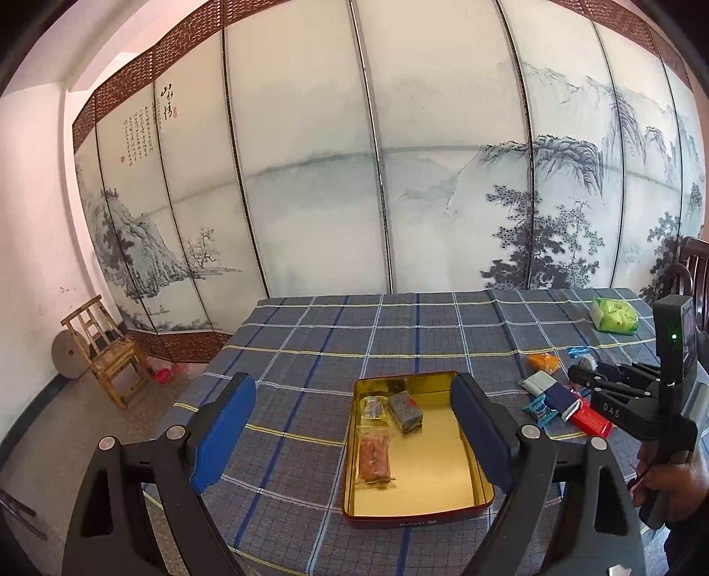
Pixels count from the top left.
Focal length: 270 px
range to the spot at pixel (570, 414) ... 0.291 m.
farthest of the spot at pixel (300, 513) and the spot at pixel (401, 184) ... The spot at pixel (401, 184).
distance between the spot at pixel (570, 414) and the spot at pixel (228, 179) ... 1.147 m.
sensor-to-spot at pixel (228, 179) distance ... 0.851 m.
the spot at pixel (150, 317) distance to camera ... 1.349 m.
